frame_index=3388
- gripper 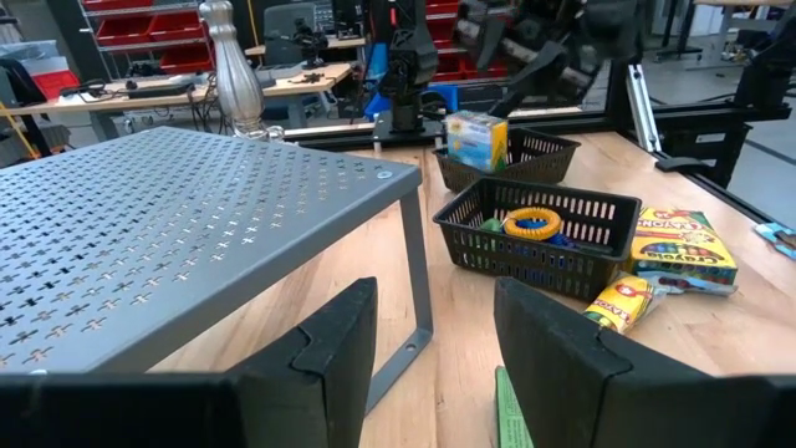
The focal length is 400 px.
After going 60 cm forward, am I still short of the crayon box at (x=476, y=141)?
No.
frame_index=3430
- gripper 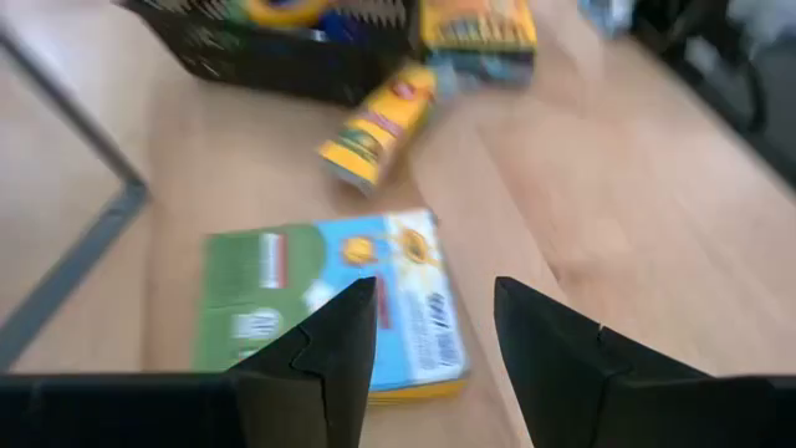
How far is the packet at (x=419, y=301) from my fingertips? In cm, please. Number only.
4.8
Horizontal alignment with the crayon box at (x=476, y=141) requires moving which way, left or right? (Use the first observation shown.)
right
